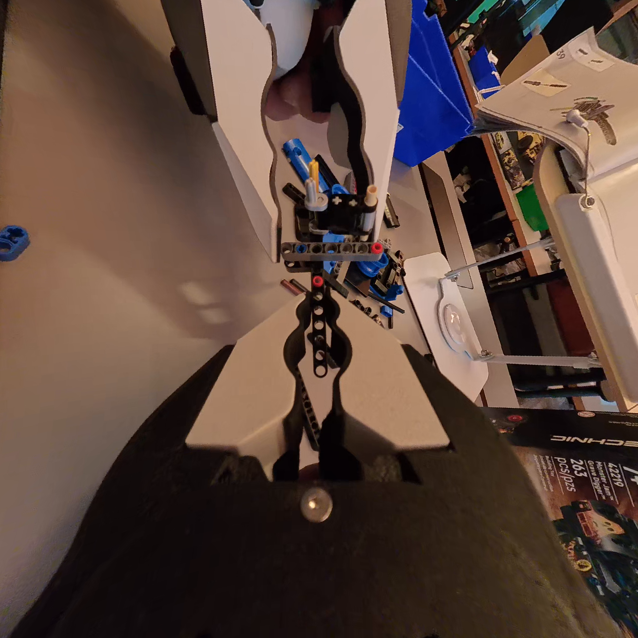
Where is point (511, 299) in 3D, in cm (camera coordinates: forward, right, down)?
(125.8, 90.3, -9.0)

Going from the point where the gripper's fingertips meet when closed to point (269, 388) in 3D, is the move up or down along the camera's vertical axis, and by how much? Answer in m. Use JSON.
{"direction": "down", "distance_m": 0.035}

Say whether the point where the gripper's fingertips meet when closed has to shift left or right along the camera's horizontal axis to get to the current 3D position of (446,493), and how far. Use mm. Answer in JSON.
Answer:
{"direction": "right", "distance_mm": 25}

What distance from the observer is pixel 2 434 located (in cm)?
10.7

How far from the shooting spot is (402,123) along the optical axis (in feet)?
1.175

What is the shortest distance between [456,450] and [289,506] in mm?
40

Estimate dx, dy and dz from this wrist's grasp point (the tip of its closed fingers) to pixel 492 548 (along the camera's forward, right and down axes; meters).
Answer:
(-0.108, 0.028, 0.053)

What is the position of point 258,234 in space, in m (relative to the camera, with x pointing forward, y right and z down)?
(0.138, -0.031, -0.043)

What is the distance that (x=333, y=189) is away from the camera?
0.879 ft

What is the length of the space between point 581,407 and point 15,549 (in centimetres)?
174.0

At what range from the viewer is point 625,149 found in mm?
237

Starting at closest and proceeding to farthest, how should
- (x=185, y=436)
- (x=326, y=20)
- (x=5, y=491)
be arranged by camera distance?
(x=185, y=436) < (x=5, y=491) < (x=326, y=20)

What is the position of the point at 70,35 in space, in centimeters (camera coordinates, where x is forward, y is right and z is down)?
(16.1, -14.9, -17.1)

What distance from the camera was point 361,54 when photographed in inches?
4.65

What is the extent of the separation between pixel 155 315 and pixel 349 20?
6.63 inches

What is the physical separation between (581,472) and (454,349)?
0.633 ft

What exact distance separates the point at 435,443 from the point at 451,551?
0.075ft

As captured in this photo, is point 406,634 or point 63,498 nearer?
point 406,634

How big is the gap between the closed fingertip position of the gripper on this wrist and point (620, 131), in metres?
0.321

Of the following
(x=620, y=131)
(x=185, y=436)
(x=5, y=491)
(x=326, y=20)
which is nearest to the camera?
(x=185, y=436)

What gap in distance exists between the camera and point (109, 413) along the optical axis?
130mm

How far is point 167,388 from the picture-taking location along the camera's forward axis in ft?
0.486

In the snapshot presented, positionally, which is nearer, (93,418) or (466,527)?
(466,527)

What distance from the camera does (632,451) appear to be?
0.187m

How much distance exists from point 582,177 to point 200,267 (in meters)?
0.341

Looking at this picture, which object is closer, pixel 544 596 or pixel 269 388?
pixel 544 596

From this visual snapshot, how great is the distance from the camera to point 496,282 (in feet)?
9.690
